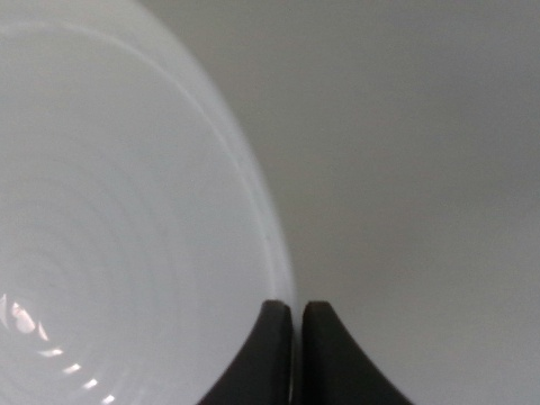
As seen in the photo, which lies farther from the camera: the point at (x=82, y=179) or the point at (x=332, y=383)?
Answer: the point at (x=82, y=179)
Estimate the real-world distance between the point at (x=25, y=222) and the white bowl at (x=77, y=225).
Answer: 1.7 cm
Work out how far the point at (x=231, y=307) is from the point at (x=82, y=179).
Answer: 5.6 cm
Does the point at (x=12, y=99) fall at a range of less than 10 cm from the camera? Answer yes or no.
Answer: no
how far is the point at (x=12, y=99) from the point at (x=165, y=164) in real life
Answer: 4.9 cm
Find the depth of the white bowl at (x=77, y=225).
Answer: 14.7 cm
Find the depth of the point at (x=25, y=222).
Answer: 15.1 cm
